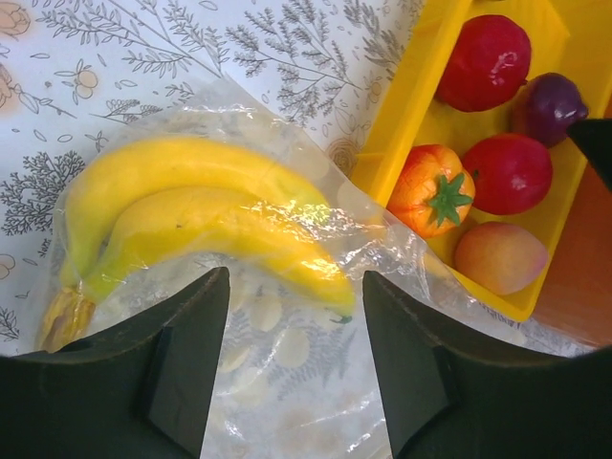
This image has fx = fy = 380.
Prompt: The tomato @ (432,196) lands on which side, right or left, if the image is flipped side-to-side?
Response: Left

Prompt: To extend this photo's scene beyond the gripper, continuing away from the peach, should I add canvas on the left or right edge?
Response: Left

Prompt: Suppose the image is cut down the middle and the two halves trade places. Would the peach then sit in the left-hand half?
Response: Yes

